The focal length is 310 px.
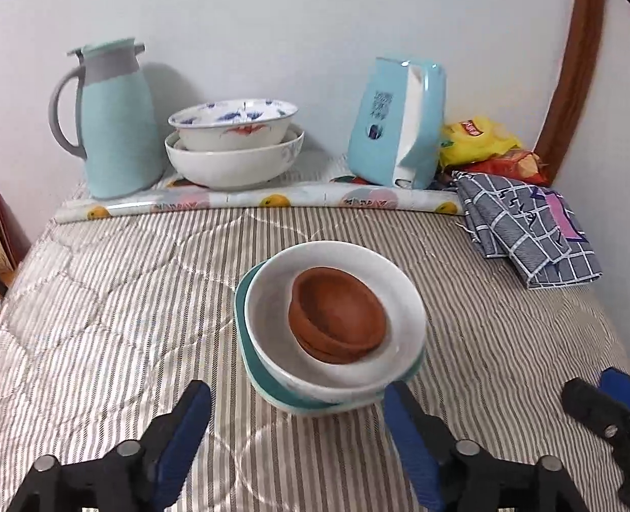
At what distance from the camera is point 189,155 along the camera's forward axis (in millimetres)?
342

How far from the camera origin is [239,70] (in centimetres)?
44.8

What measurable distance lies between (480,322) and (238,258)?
10.86 inches

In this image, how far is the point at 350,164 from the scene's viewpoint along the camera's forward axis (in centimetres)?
49.3

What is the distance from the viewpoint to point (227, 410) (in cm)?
21.2

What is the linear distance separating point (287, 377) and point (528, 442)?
245 mm

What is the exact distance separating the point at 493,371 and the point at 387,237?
20.5 cm

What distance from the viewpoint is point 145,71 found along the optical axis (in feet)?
1.33

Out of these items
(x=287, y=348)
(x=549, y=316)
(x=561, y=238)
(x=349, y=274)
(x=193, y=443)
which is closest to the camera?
(x=193, y=443)

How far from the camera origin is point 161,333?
255 millimetres

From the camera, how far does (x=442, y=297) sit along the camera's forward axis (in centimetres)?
32.4

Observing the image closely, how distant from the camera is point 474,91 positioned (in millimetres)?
512

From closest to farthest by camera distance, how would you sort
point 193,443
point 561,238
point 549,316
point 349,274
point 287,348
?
point 193,443
point 287,348
point 349,274
point 549,316
point 561,238

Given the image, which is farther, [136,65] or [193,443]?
[136,65]

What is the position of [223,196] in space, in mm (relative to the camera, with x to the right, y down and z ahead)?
(-115, -79, 384)

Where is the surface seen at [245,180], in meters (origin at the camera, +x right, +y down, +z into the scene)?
(-0.087, -0.098, 0.384)

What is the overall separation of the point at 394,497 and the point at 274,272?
19.1cm

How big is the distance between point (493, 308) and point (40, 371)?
1.630 ft

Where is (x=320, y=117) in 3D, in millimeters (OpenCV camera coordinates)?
(12, -253, 529)

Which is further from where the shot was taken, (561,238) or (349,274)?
(561,238)

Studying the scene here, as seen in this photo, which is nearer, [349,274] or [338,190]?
[349,274]

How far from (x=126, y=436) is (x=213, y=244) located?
226 millimetres

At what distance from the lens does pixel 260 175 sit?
38.7 centimetres
